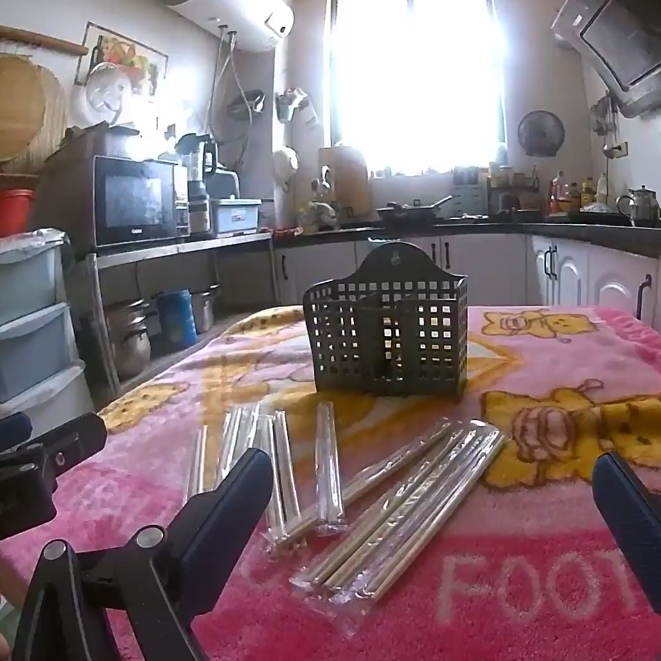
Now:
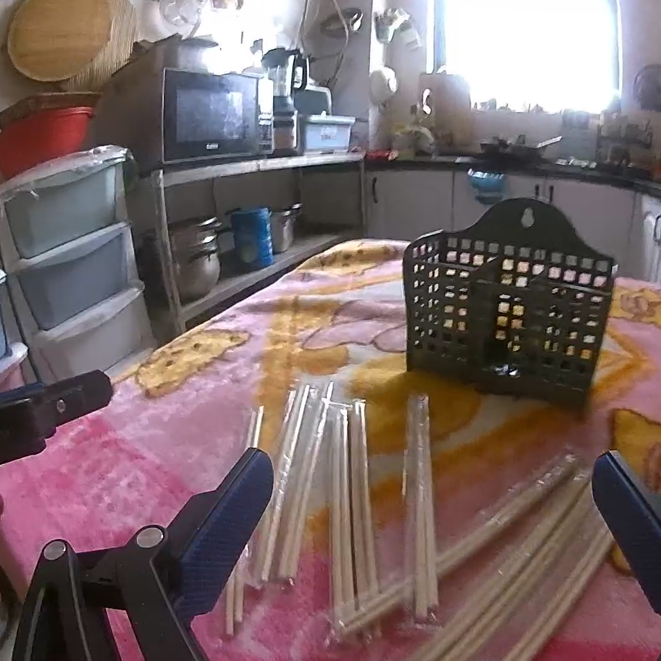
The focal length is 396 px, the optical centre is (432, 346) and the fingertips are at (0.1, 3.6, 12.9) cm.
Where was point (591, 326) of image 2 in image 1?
[450, 328]
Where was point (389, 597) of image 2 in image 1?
[309, 518]
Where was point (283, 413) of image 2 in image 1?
[222, 428]
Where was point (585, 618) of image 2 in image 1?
[466, 519]
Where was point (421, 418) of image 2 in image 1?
[328, 416]
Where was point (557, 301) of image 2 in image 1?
[426, 317]
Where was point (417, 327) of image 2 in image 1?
[320, 355]
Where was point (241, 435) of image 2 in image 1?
[192, 446]
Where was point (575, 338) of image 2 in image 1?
[442, 341]
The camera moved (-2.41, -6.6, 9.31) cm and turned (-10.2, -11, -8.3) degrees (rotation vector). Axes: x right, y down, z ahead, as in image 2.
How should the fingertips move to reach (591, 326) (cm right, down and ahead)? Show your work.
Same point in image 1: (450, 328)
Lens distortion: small
Corrected for the turn = (450, 328) rotated by (10.2, 11, 8.3) degrees = (537, 263)
Shift in y = 263 - 326 = -63 px
Pixels from centre = 263 - 346 = -83 px
Depth = (focal length × move down - pixels from centre × move ahead) / shift = (396 × (-6.6) - (-83) × 9.31) / (-63) = (-2613.6 - (-772.73)) / (-63) = -1840.87 / (-63) = 29.2 cm
Right of the camera ≈ 12.5 cm
Down from the camera ≈ -1.6 cm
From the fingertips = (right, down, depth) - fingertips = (12.5, -1.6, 29.2) - (0.1, 3.6, 12.9) = (12.4, -5.2, 16.3) cm
Between the fingers? no
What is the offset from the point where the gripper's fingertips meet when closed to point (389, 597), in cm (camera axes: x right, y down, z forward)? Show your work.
Same point in image 1: (309, 518)
Lens distortion: too large to triangulate
Estimated depth ≈ 16.8 cm
Right of the camera ≈ -2.2 cm
Down from the camera ≈ 12.6 cm
From the fingertips = (right, down, depth) - fingertips = (-2.2, 12.6, 16.8) - (0.1, 3.6, 12.9) = (-2.3, 9.0, 3.9) cm
Between the fingers? no
